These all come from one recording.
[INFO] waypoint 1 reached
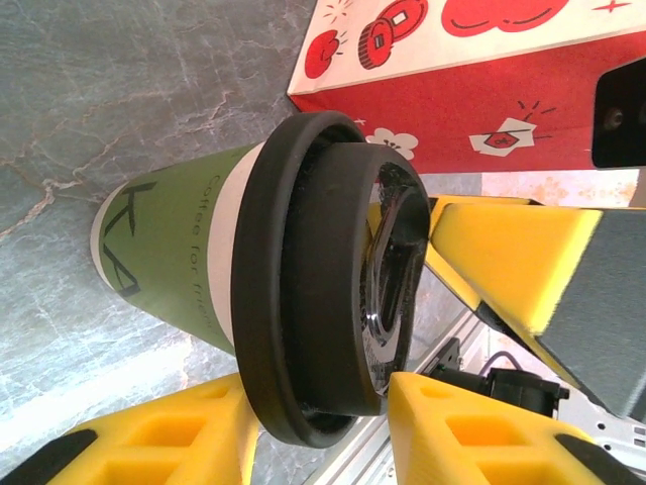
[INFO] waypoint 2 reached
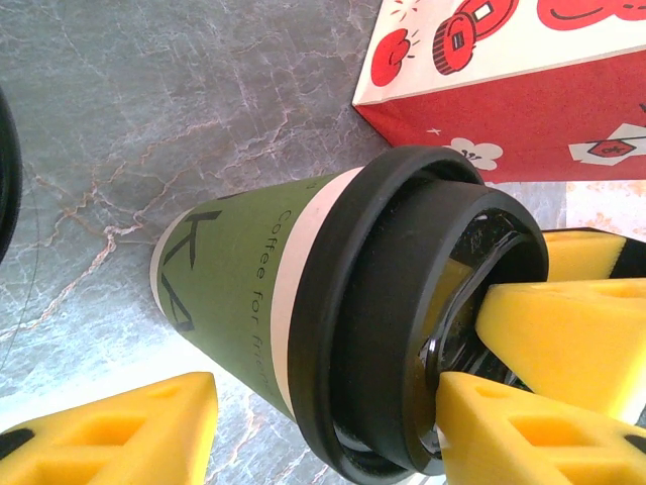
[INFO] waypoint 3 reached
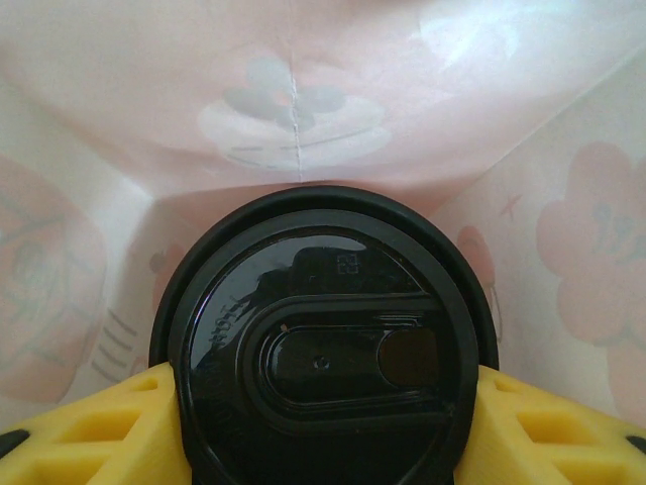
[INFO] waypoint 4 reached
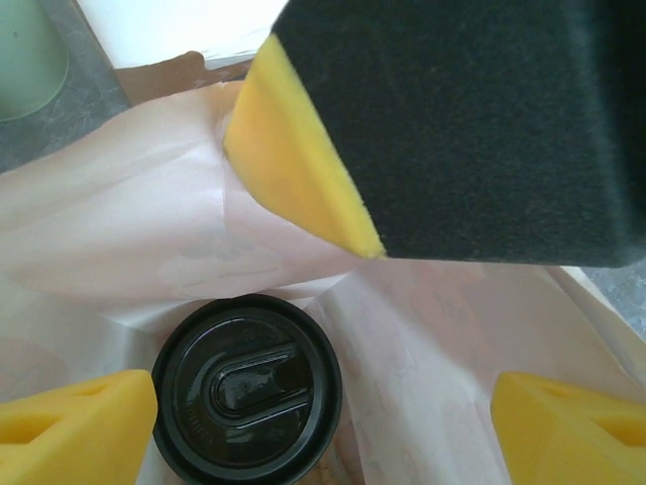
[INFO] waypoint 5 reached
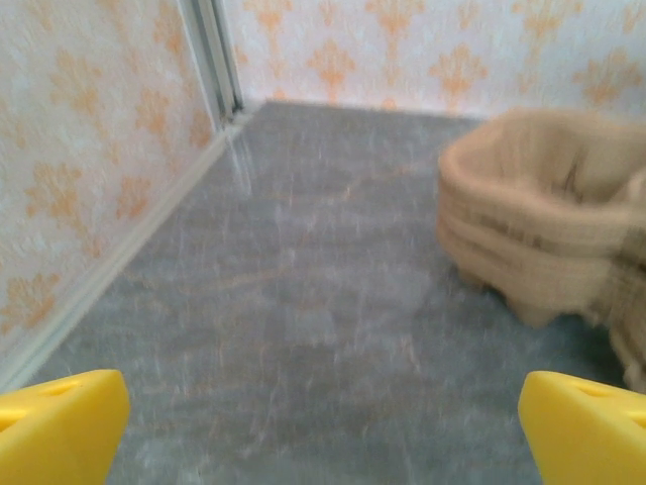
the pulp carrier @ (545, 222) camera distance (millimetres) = 175
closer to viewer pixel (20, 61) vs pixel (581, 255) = pixel (581, 255)
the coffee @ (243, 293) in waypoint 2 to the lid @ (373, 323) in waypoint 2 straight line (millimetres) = 36
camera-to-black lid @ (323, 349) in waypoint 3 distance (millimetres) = 87
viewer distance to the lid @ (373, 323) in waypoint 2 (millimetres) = 76
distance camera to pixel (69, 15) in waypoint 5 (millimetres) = 319
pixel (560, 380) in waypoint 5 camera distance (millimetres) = 83
